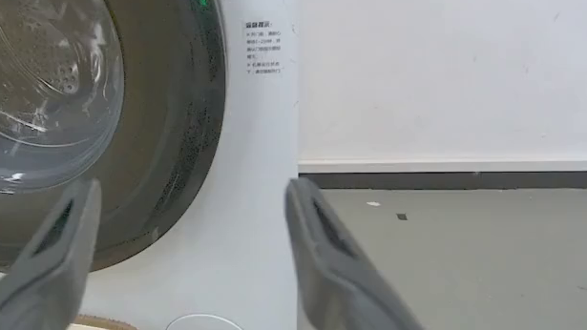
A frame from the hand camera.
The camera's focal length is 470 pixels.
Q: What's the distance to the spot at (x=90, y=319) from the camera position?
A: ~53.8 cm
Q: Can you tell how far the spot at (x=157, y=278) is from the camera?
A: ~54.1 cm
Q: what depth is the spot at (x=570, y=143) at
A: ~105.6 cm
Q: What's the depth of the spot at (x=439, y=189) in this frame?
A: ~110.3 cm
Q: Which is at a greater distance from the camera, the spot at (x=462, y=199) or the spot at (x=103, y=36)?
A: The spot at (x=462, y=199)
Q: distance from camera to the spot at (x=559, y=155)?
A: ~106.7 cm
